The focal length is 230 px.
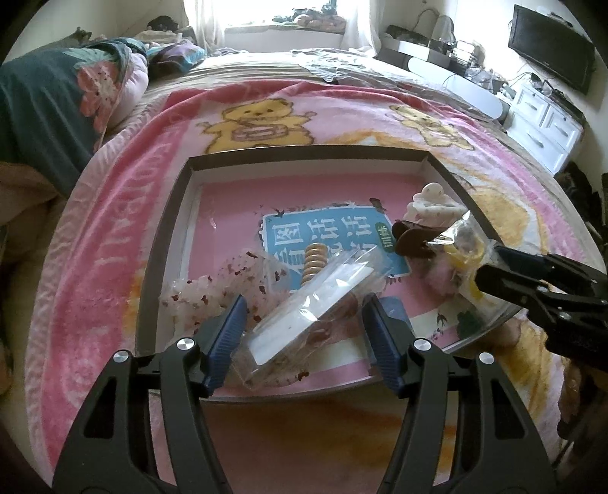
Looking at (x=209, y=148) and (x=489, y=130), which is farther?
(x=489, y=130)

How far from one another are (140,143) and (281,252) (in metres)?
0.328

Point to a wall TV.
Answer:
[551, 49]

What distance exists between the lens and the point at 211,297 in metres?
0.134

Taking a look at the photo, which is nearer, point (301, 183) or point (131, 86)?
point (301, 183)

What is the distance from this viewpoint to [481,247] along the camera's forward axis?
0.475ft

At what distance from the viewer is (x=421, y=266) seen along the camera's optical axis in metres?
0.191

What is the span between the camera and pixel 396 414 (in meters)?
0.116

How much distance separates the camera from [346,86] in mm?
496

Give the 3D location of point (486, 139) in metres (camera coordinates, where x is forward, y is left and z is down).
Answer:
(0.456, -0.509, -0.287)

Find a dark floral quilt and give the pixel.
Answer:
(49, 110)

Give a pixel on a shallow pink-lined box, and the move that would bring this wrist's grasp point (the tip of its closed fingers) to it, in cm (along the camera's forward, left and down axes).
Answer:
[179, 212], offset (6.3, 11.4, -6.2)

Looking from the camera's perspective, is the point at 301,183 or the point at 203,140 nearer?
the point at 301,183

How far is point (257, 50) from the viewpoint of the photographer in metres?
1.830

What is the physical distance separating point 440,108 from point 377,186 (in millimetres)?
570

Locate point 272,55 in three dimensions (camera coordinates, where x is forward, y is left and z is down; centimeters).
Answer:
(99.3, 17.6, -104.2)

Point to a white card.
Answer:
(307, 304)

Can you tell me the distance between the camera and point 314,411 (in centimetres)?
12.0

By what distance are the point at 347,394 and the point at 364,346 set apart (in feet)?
0.118

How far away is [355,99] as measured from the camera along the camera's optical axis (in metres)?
0.465

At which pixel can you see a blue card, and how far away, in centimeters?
(327, 235), 20.5 centimeters

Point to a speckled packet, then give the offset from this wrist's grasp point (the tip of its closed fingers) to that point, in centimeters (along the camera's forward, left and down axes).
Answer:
(212, 288), offset (0.7, 5.7, -0.6)

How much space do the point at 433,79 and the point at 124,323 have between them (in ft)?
7.680
